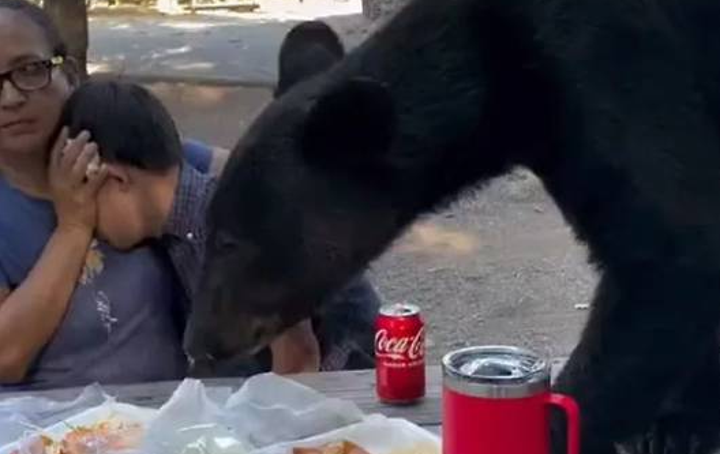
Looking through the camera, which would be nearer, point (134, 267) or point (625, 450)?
point (625, 450)

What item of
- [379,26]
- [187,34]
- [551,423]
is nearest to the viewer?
[551,423]

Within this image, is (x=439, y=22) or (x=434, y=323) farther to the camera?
(x=434, y=323)

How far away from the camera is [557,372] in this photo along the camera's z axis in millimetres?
2607

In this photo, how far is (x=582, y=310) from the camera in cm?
550

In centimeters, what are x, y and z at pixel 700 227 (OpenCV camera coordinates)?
(48, 0, 210)

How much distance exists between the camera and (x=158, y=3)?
1898cm

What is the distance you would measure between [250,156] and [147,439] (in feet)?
1.71

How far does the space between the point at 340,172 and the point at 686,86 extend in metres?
0.57

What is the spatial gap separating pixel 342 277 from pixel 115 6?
1649 centimetres

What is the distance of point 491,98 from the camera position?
241 centimetres

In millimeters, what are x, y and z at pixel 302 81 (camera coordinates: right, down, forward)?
(-100, -251, 2577)

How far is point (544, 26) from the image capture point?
224 centimetres

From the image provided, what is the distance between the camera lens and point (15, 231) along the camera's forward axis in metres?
2.79

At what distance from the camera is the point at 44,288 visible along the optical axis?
8.70 ft

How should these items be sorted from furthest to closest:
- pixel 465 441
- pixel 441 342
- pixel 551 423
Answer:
pixel 441 342 → pixel 551 423 → pixel 465 441

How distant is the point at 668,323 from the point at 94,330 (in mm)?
1133

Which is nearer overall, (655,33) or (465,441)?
(465,441)

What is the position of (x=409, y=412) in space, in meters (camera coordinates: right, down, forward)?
(0.08, 0.31, 2.52)

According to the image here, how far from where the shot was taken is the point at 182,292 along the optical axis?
2865 millimetres

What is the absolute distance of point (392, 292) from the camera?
5843 mm

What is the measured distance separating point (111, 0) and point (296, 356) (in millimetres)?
16920

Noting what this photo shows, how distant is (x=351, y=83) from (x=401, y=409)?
1.99 feet
